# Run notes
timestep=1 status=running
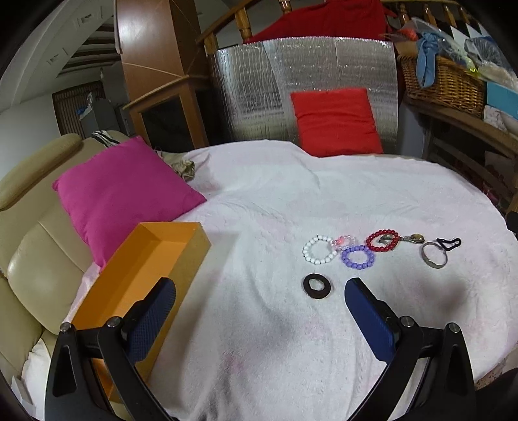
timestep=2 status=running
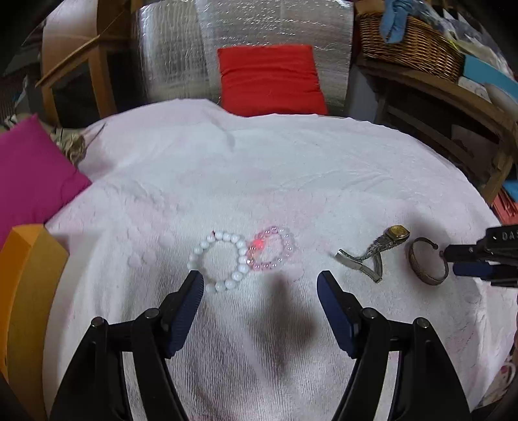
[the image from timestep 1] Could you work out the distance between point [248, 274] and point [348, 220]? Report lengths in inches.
9.0
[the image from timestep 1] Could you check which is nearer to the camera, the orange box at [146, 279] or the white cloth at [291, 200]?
orange box
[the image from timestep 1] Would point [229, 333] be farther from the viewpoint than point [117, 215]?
No
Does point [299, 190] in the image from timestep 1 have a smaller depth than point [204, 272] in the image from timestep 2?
No
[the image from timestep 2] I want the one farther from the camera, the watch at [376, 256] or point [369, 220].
point [369, 220]
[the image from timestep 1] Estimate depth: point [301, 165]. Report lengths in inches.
23.9
